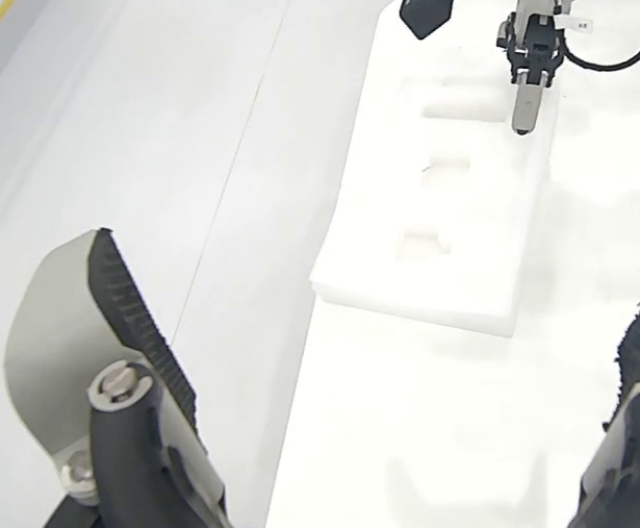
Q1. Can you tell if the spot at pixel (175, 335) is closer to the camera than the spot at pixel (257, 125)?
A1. Yes.

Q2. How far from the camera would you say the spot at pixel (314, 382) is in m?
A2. 0.49 m.

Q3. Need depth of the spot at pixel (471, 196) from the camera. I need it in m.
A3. 0.48 m.

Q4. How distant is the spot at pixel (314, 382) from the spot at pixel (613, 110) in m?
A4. 0.44 m.

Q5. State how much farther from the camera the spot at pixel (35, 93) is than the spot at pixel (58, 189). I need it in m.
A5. 0.40 m.

